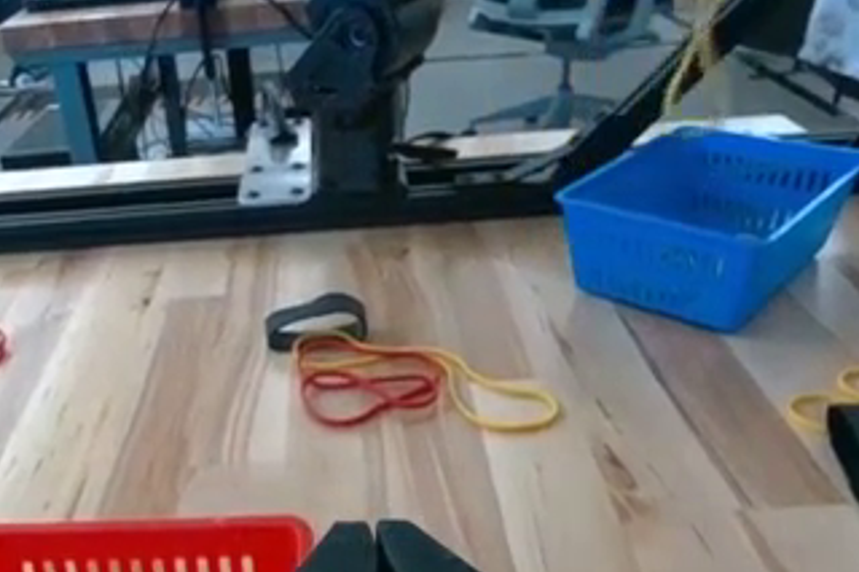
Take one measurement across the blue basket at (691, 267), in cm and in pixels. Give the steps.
Actual size ≈ 13.7 cm
Edges: (566, 210), (821, 244)
Size in the image = √((821 − 566)² + (244 − 210)²) = 257 px
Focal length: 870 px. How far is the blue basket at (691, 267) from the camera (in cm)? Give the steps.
Depth = focal length × actual size ÷ size in the image = 870 × 13.7 ÷ 257 = 46.4 cm
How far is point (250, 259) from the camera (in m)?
0.57
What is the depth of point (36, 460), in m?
0.40
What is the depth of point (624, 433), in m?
0.38
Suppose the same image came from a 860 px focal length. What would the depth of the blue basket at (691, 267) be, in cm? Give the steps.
Depth = focal length × actual size ÷ size in the image = 860 × 13.7 ÷ 257 = 45.8 cm
